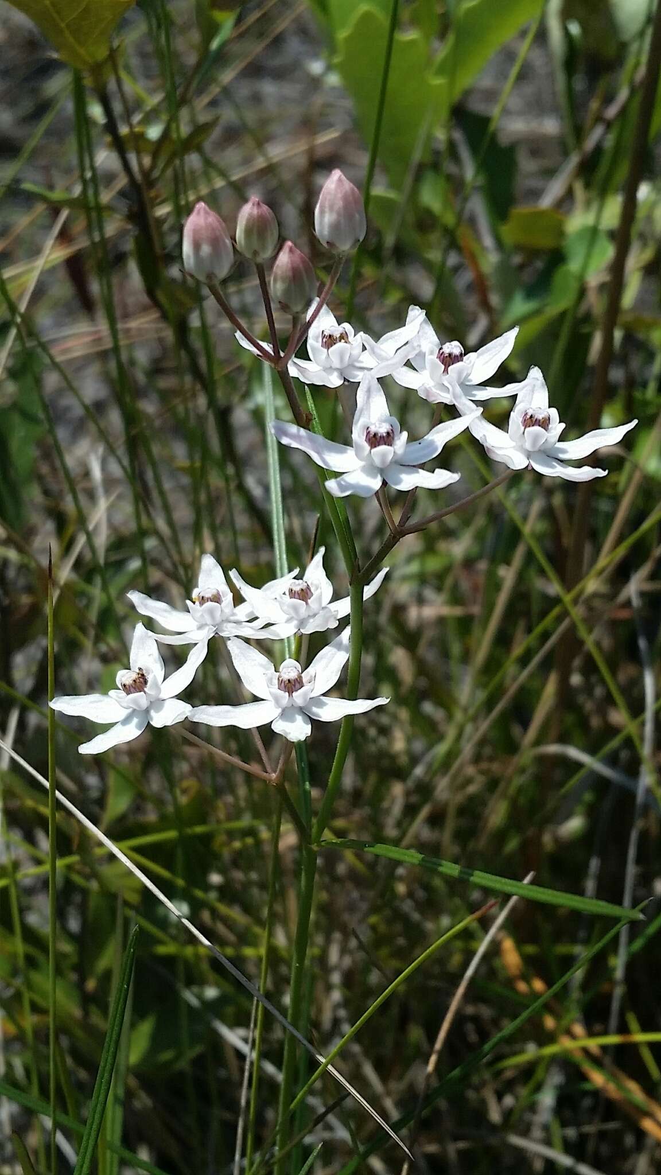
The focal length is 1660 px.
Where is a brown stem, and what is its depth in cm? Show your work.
Location: (267, 308)
Endpoints: (257, 261), (277, 358)
Size in the image = sqrt((277 - 257)**2 + (358 - 261)**2) = 99 px
Physical size ~ 1.1 cm
Distance = focal length * physical size / size in the image = 1660 * 1.1 / 99 = 18.4 cm
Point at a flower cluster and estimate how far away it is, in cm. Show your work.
Location: (347, 462)
Endpoints: (206, 720), (357, 189)
Size in the image = sqrt((357 - 206)**2 + (720 - 189)**2) = 552 px
Physical size ~ 6.2 cm
Distance = focal length * physical size / size in the image = 1660 * 6.2 / 552 = 18.6 cm
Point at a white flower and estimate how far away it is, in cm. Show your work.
Location: (376, 448)
Endpoints: (277, 438), (457, 474)
Size in the image = sqrt((457 - 277)**2 + (474 - 438)**2) = 184 px
Physical size ~ 2.0 cm
Distance = focal length * physical size / size in the image = 1660 * 2.0 / 184 = 18.0 cm
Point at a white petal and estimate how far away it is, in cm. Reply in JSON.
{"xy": [235, 715], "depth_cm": 18.2}
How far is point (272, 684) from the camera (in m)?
0.185
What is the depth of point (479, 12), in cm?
26.6
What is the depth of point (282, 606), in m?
0.187
